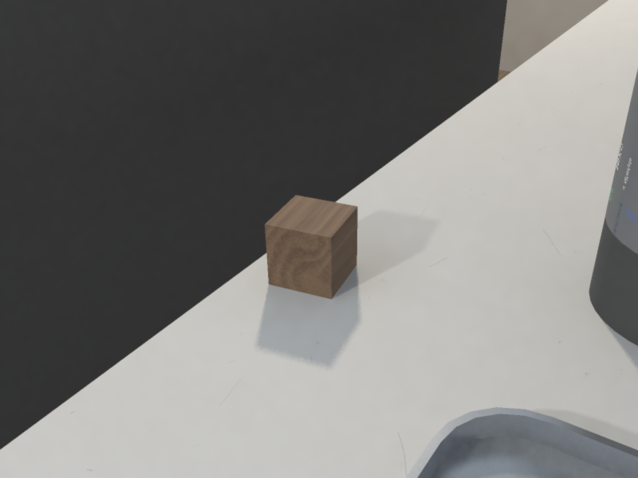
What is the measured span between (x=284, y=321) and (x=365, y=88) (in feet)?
2.080

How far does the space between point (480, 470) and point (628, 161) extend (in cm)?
13.7

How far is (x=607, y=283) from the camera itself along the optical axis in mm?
291

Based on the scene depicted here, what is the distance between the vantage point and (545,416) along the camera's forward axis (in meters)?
0.228

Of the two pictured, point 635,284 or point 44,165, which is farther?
point 44,165

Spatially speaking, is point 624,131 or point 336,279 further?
point 336,279

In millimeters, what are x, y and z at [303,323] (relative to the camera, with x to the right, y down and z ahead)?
(-7, 38, 298)

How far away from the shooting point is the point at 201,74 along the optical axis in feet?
1.997

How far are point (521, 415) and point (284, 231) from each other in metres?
0.132

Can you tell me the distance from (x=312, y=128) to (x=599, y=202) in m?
0.449

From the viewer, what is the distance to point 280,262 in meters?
0.316

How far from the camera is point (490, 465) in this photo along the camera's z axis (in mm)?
223

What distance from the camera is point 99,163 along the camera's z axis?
0.535 meters

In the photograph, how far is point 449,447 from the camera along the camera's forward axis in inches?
8.90

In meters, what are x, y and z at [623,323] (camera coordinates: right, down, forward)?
(0.130, 0.036, 0.284)

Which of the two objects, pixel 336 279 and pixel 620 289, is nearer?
pixel 620 289

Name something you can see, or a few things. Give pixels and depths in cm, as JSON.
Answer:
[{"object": "block", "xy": [312, 245], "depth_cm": 30.4}]

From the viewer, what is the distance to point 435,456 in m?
0.218
